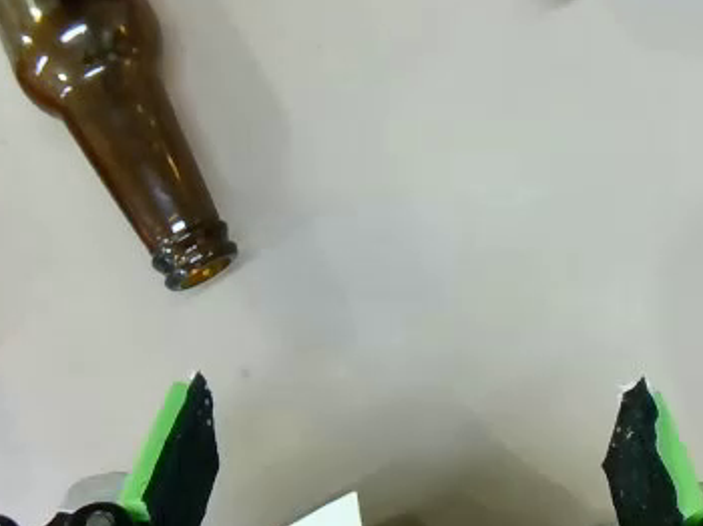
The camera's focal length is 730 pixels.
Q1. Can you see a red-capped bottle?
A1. No.

Q2. How far does the surface at column 569, row 221 sit from the surface at column 93, row 175?
A2. 17.3 centimeters.

Q3. From this vantage point, how far off is the surface at column 571, row 53?
A3. 23.4 centimeters.

